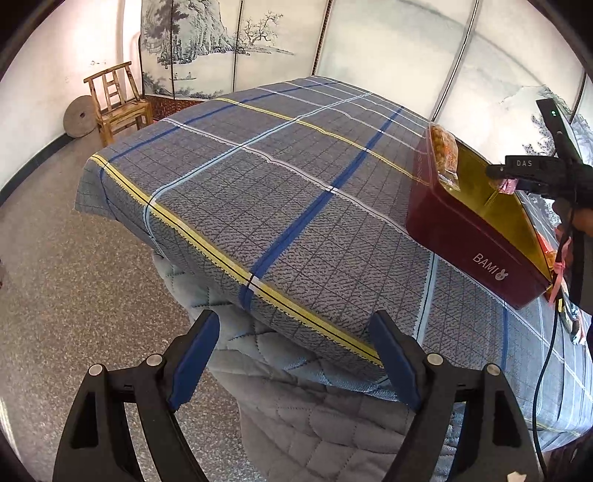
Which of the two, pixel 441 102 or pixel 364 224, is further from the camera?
pixel 441 102

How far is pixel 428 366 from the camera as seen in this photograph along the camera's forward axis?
0.209 ft

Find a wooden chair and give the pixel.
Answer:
[118,99]

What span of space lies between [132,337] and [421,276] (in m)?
0.851

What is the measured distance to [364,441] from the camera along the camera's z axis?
146 millimetres

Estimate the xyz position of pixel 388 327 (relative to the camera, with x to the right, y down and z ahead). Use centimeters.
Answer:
(4.1, 3.3, 9.1)

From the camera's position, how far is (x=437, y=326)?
0.420 ft

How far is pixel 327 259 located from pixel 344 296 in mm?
27

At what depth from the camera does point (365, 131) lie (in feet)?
0.980

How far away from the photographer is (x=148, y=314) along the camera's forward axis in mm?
670

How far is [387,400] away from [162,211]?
0.258 m

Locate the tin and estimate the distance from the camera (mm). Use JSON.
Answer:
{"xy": [474, 244], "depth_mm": 142}

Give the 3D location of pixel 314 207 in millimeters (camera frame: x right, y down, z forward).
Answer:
(15, -34, 172)

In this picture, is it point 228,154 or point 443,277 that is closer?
point 443,277

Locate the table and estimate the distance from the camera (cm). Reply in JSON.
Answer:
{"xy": [259, 193], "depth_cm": 17.1}

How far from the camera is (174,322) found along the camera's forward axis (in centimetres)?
68.1

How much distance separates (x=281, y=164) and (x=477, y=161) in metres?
0.324

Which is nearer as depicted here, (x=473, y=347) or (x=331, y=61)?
(x=473, y=347)

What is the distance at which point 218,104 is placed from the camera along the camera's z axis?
286 millimetres

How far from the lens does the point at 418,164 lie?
0.751ft
